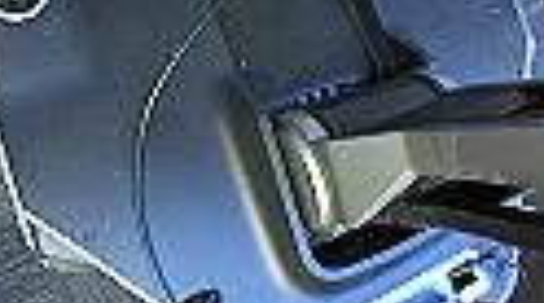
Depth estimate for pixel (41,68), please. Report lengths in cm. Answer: 35.2 centimeters.
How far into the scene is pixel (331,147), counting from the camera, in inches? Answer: 12.2 inches.
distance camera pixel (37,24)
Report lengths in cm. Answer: 35.2 centimeters.
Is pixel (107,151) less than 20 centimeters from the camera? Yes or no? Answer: No.
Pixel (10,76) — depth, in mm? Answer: 343 millimeters.
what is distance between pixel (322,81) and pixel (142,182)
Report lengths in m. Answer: 0.232 meters.
